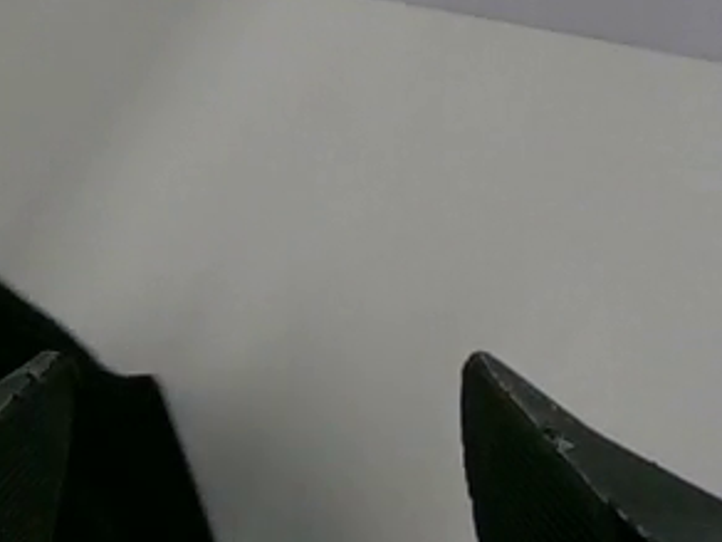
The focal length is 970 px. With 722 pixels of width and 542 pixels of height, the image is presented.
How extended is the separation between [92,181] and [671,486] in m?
0.593

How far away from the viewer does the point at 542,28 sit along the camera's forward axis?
26.14 inches

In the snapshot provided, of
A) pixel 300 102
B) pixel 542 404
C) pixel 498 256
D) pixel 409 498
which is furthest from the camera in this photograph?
pixel 300 102

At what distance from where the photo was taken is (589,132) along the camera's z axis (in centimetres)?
61.2

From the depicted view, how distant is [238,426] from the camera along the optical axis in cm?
53.3

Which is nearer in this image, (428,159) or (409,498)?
(409,498)

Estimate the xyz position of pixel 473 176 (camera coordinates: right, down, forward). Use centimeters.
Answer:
(6.9, -5.8, 60.5)

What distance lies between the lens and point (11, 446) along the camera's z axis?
0.114m

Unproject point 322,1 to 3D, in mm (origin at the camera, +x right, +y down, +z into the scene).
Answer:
(-29, -200, 712)

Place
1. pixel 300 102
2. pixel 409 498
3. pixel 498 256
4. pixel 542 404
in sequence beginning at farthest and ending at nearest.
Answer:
1. pixel 300 102
2. pixel 498 256
3. pixel 409 498
4. pixel 542 404

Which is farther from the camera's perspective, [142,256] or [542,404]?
[142,256]

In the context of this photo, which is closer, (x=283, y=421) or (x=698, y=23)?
(x=283, y=421)

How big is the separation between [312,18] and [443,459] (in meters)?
0.351

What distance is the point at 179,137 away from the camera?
2.160 feet

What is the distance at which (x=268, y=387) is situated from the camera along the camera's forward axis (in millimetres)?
545

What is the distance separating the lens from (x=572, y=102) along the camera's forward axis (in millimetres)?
626

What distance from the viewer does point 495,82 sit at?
2.115 feet

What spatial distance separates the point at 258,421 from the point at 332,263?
108mm

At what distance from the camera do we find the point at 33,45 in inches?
28.86

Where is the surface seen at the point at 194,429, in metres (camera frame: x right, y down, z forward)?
(-0.093, 0.088, 0.536)

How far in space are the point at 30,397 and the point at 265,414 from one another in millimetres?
417

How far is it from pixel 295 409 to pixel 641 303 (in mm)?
198

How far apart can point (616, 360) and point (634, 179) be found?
12.2cm
